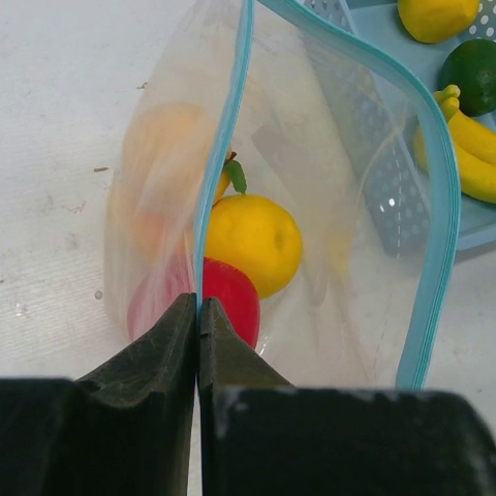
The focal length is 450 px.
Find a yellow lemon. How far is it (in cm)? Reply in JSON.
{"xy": [435, 20], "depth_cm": 45.3}
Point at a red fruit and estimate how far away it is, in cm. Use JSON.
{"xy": [228, 286], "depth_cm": 25.0}
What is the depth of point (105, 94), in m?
0.41
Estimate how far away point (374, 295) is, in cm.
41.8
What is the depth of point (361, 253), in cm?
42.4
